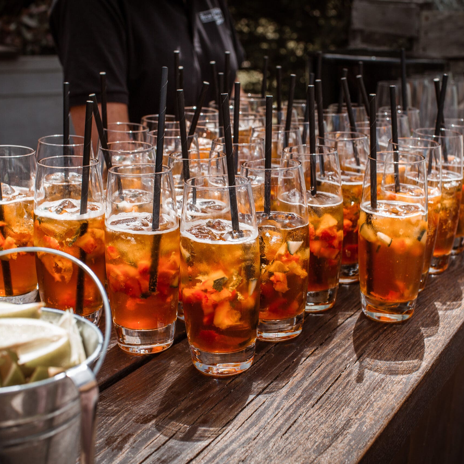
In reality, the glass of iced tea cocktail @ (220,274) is 6 cm wide.
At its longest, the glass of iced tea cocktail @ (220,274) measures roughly 16 cm.
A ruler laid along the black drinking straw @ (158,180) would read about 18 cm.
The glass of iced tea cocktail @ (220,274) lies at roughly 71 cm from the camera.
